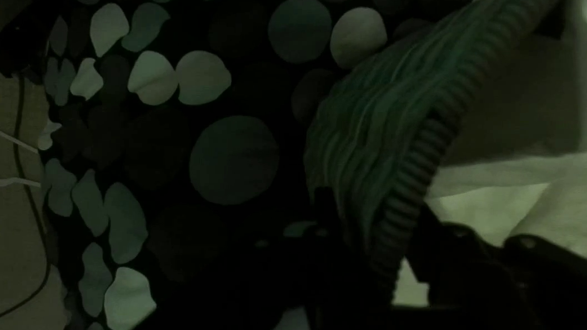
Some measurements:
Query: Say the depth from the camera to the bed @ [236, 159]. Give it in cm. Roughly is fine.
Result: Its depth is about 37 centimetres.
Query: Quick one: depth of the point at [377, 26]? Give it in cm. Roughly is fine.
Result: The camera is 35 centimetres from the point at [377, 26].
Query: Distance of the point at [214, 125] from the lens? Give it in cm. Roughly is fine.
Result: 36 centimetres.
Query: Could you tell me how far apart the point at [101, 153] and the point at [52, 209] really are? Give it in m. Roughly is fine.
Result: That's roughly 0.17 metres.
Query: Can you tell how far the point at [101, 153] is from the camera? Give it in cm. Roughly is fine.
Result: Roughly 43 centimetres from the viewpoint.
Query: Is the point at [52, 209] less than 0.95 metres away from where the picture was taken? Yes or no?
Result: Yes.
